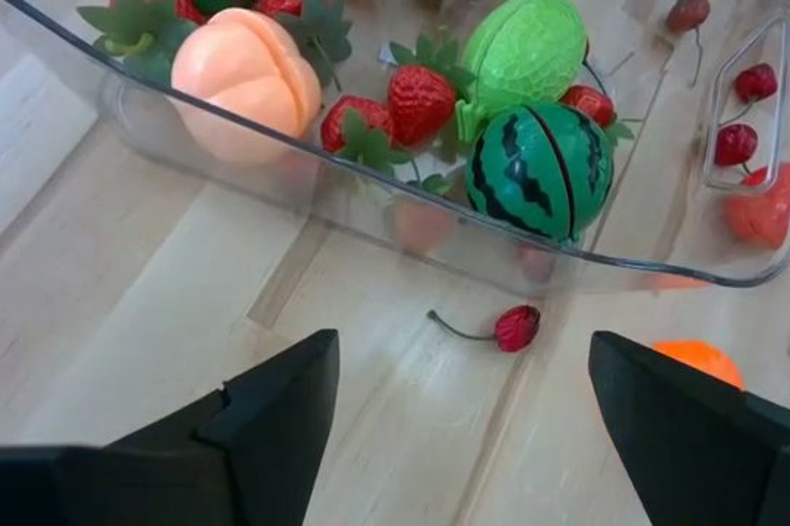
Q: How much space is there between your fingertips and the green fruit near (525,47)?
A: The Euclidean distance from the gripper fingertips to the green fruit near (525,47) is 6 inches.
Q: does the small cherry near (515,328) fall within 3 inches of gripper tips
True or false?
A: False.
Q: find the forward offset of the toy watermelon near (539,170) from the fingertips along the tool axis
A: In the gripper's forward direction, the gap from the tips to the toy watermelon near (539,170) measures 3 inches.
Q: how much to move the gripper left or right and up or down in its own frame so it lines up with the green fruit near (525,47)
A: The sideways and vertical offset from the gripper's axis to the green fruit near (525,47) is 1 inch right and 3 inches up.
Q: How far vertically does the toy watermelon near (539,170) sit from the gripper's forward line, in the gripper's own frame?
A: In the wrist camera image, the vertical offset of the toy watermelon near (539,170) from the gripper's pointing line is 1 inch up.
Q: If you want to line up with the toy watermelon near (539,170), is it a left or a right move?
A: Compared with the jaws, the toy watermelon near (539,170) is off to the right.
